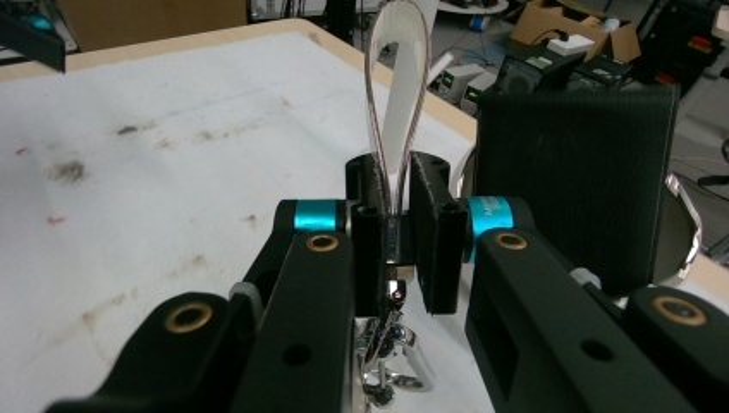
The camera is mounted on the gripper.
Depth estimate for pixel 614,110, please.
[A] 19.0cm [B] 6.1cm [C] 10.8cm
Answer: A
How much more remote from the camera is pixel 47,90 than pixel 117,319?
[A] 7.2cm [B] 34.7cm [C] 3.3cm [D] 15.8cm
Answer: D
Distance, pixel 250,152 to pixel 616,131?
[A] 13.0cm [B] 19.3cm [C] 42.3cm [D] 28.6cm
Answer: D
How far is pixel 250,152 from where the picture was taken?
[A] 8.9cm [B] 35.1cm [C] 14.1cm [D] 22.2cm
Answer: B
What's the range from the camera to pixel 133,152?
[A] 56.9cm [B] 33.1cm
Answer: B
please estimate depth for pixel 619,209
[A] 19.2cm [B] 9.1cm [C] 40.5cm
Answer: A
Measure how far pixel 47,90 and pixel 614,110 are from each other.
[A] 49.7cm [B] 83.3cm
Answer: A
